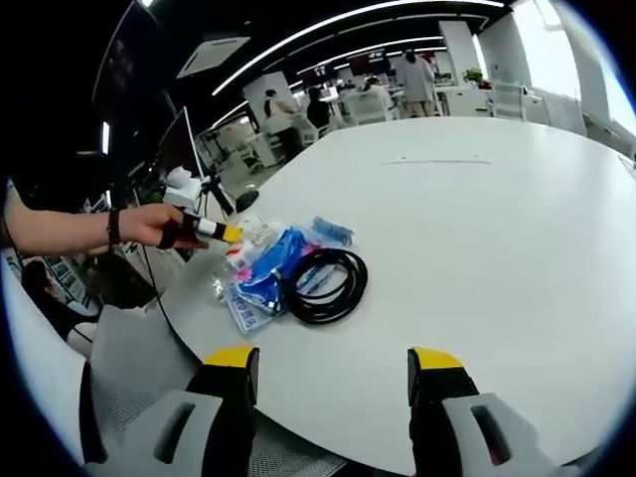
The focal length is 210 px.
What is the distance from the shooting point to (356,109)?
2.44m

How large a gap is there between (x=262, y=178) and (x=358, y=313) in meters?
3.69

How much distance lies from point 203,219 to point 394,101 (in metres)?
3.03

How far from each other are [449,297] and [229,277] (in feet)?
1.21

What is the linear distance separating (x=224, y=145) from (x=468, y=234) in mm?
5376

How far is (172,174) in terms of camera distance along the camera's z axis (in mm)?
305

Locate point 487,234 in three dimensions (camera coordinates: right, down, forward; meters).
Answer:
(0.235, -0.008, 0.227)

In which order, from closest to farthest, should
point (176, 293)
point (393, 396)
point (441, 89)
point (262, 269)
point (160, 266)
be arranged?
point (393, 396), point (262, 269), point (176, 293), point (160, 266), point (441, 89)

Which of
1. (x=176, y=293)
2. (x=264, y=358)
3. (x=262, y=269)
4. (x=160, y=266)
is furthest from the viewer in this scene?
(x=160, y=266)

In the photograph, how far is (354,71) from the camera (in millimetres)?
2502

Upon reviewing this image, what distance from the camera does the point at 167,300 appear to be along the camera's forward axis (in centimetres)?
42.3

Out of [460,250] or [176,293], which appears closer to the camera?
[460,250]

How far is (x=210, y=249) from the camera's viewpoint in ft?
1.71

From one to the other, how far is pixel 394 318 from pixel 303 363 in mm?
111

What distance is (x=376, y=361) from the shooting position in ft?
0.57

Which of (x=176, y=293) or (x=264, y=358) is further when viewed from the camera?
(x=176, y=293)

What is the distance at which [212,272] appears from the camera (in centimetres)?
42.6

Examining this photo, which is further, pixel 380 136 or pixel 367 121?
pixel 367 121

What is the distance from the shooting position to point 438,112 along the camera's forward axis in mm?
2174

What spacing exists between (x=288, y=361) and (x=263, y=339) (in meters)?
0.05

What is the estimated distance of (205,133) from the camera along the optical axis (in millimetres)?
4292

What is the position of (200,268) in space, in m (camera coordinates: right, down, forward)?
(-0.290, 0.070, 0.464)

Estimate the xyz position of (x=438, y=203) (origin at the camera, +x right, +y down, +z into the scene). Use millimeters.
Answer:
(204, -62, 318)
